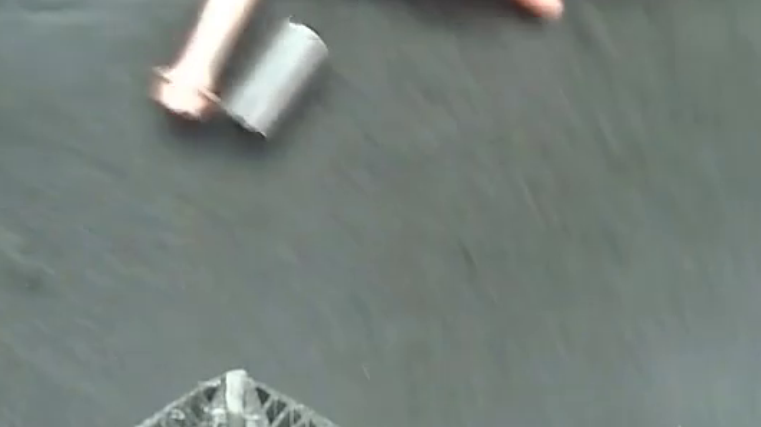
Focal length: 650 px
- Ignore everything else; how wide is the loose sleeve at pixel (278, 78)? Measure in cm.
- 2 centimetres
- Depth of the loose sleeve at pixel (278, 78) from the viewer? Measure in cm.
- 21 centimetres
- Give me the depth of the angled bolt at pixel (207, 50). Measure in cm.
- 20 centimetres
